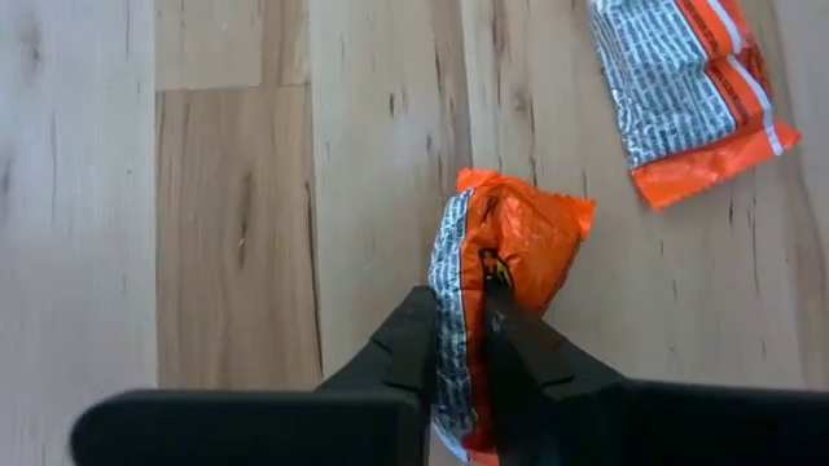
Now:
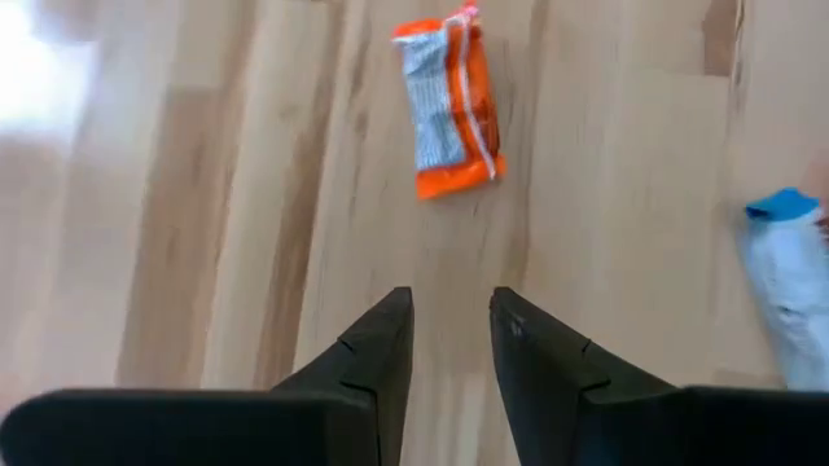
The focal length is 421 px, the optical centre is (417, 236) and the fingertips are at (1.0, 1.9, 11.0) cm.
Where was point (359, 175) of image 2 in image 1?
[537, 173]
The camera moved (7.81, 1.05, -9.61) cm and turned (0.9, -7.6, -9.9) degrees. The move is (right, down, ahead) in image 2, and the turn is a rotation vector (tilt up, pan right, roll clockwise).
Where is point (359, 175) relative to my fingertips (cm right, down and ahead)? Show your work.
Match in image 1: (537, 173)
Lens distortion: small
Corrected for the turn = (537, 173) rotated by (-0.9, 7.6, 9.9) degrees = (609, 204)
Disparity in x = 609 - 359 = 250 px
Pixels from centre = 609 - 417 = 192 px
Depth = (focal length * move right - pixels from centre * move ahead) / disparity = (421 * 7.81 - 192 * (-9.61)) / 250 = (3288.01 - (-1845.12)) / 250 = 5133.13 / 250 = 20.5 cm
Right of the camera = (x - centre x) * depth / focal length = (359 - 417) * 20.5 / 421 = -2.8 cm
Down from the camera = (y - centre y) * depth / focal length = (175 - 236) * 20.5 / 421 = -3.0 cm
From the fingertips = (right, down, depth) - fingertips = (-2.8, -3.0, 20.5) - (1.0, 1.9, 11.0) = (-3.8, -4.9, 9.5) cm
Between the fingers? no
